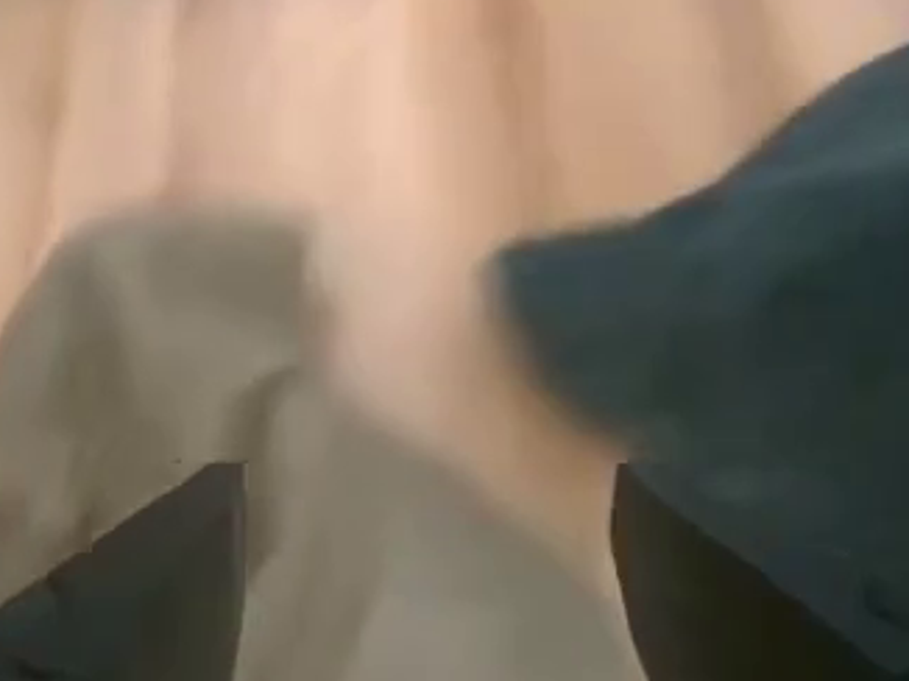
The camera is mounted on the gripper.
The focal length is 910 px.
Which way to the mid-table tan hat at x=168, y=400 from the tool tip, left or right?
Left
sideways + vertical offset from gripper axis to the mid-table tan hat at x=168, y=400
60 mm to the left, 42 mm down
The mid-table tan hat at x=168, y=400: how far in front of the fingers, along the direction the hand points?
Roughly 123 mm
